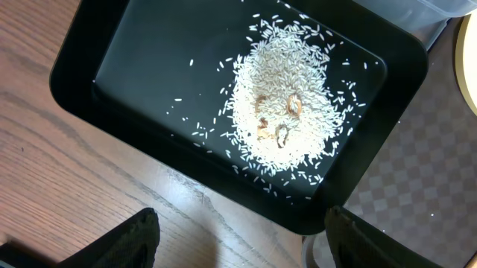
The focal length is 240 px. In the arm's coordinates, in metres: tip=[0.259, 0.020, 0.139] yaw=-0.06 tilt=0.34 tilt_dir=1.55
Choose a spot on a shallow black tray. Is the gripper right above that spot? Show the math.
Shallow black tray: pixel (144, 77)
Going straight down, the gripper lands at: (241, 151)
Offset right in the picture ≈ -0.096 m
Offset up in the picture ≈ 0.072 m
Picture right, in the arm's axes = (cos(yaw), sin(yaw)) = (cos(-0.06), sin(-0.06)) = (0.998, -0.060)
Picture up, in the arm's axes = (-sin(yaw), cos(yaw)) = (0.060, 0.998)
Move = offset right × picture right + offset up × picture up = -0.096 × (0.998, -0.060) + 0.072 × (0.060, 0.998) = (-0.091, 0.078) m
New position = tip + move = (0.259, 0.020) + (-0.091, 0.078) = (0.168, 0.098) m
Length of the move = √((-0.091)² + 0.078²) = 0.120 m
Lined up (within 0.02 m)? 0.120 ≥ 0.02, so no
